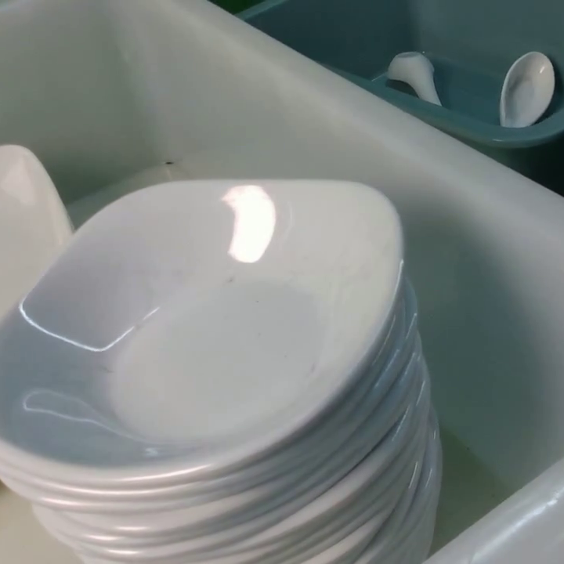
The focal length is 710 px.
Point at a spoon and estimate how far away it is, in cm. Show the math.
Pixel: (528, 84)
Edges: (503, 85), (551, 97)
Size in pixels = sqrt((551 - 503)^2 + (97 - 85)^2) = 49 px
True size: about 4.0 cm
Distance = focal length * true size / size in pixels = 710 * 4.0 / 49 = 58.0 cm
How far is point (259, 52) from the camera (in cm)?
35.8
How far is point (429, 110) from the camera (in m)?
0.412
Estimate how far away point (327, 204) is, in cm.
23.6
